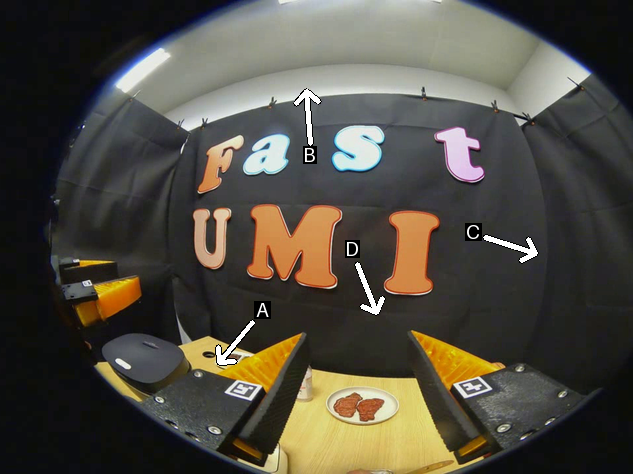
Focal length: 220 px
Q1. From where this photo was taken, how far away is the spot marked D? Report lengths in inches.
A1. 24.6 inches.

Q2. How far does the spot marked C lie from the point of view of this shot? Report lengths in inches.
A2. 17.5 inches.

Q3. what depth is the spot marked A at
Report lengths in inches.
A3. 23.6 inches.

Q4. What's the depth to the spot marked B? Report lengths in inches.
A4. 35.4 inches.

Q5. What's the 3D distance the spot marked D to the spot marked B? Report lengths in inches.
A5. 48.7 inches.

